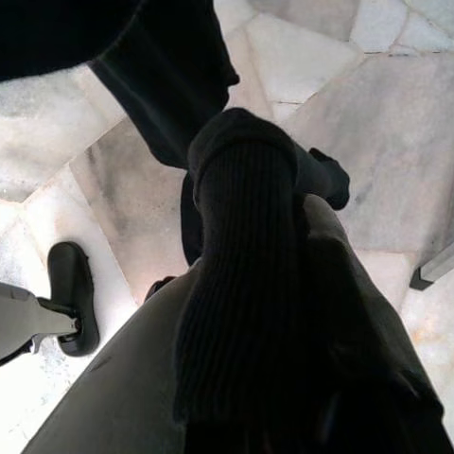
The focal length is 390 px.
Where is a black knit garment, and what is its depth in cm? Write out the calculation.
Position in the image: (240, 359)
Endpoints: (242, 423), (247, 113)
Span in the image = sqrt((247 - 242)^2 + (423 - 113)^2) = 310 px
Real span ≈ 5.9 cm
Depth = focal length * real span / span in the image = 390 * 5.9 / 310 = 7.4 cm
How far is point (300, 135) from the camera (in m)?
0.62
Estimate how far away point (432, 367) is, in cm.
60.2
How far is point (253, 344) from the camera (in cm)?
7.0
